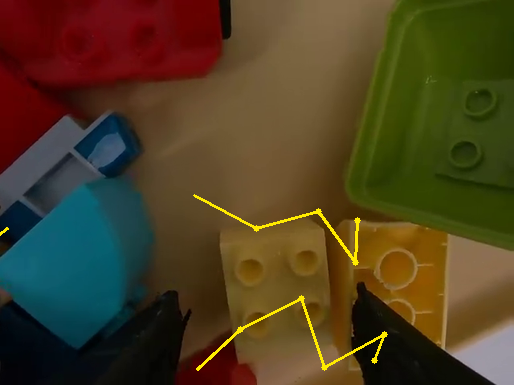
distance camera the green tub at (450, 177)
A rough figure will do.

In camera coordinates, the green tub at (450, 177) has a depth of 10 centimeters.

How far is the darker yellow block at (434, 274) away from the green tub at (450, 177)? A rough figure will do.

Taking depth into account, the darker yellow block at (434, 274) and the green tub at (450, 177) are 3 centimeters apart.

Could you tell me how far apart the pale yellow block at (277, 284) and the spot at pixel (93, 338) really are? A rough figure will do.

Measured point to point, the pale yellow block at (277, 284) and the spot at pixel (93, 338) are 5 centimeters apart.

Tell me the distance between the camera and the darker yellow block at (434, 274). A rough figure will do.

Seen from the camera, the darker yellow block at (434, 274) lies at a depth of 10 centimeters.

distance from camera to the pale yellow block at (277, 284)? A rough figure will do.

Seen from the camera, the pale yellow block at (277, 284) lies at a depth of 10 centimeters.

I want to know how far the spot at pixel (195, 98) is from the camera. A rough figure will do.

Along the camera's viewing axis, the spot at pixel (195, 98) is 11 centimeters out.

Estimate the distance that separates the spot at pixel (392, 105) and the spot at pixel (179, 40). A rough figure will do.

In the real scene, the spot at pixel (392, 105) and the spot at pixel (179, 40) are separated by 7 centimeters, point to point.

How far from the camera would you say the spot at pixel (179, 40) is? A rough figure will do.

Seen from the camera, the spot at pixel (179, 40) lies at a depth of 8 centimeters.

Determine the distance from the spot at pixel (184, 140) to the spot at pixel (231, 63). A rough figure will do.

A straight line from the spot at pixel (184, 140) to the spot at pixel (231, 63) would be 3 centimeters long.

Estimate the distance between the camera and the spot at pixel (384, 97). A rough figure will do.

The spot at pixel (384, 97) is at a depth of 10 centimeters.

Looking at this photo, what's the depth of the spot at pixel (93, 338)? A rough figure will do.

The spot at pixel (93, 338) lies at roughly 8 centimeters from the camera.

